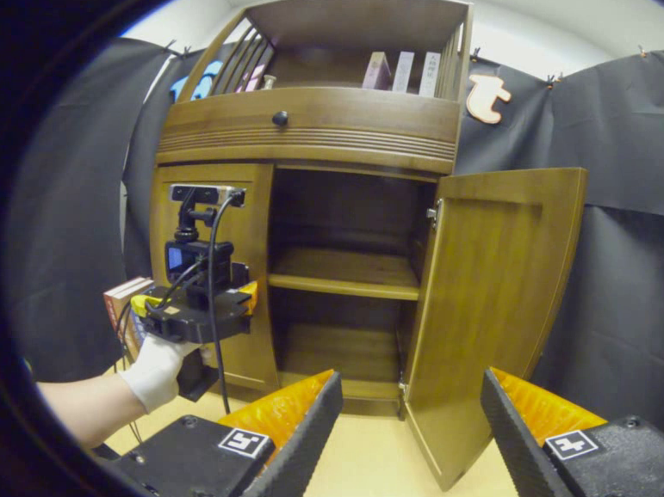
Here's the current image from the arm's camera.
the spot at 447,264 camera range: 14.0 inches.
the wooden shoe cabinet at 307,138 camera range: 15.9 inches.
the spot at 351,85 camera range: 28.9 inches.
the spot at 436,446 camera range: 12.2 inches.
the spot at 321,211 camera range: 31.2 inches.
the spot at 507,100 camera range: 32.0 inches.
